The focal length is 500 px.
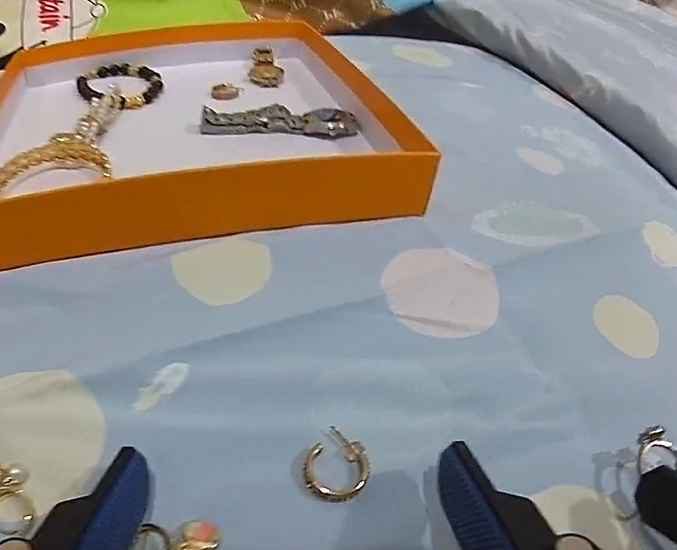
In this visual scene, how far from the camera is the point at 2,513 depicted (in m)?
0.102

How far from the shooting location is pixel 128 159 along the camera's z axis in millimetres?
227

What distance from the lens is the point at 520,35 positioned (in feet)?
1.291

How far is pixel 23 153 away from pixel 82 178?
35 mm

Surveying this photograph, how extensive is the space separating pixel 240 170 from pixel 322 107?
5.29 inches

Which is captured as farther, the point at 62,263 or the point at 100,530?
the point at 62,263

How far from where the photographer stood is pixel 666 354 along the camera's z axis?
176 millimetres

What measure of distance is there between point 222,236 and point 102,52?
211mm

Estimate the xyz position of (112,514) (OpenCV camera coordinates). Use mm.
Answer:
(-43, 46, 81)

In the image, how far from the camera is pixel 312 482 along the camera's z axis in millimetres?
123

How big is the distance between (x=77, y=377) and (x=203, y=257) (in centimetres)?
6.5

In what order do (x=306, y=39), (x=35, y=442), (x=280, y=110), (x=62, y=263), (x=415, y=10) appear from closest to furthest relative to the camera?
(x=35, y=442) < (x=62, y=263) < (x=280, y=110) < (x=306, y=39) < (x=415, y=10)

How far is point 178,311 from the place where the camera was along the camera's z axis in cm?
16.0

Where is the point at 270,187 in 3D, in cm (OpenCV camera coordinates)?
(-2.5, -3.2, 18.2)

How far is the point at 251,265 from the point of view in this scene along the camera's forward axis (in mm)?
180

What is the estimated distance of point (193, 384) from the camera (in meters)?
0.141

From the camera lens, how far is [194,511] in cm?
11.4

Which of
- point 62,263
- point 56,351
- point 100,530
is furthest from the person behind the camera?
point 62,263

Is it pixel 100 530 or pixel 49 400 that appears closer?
pixel 100 530

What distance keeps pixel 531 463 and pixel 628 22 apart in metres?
0.746

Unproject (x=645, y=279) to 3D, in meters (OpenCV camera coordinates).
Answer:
(0.149, -0.001, 0.209)

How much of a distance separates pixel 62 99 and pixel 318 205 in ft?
0.671
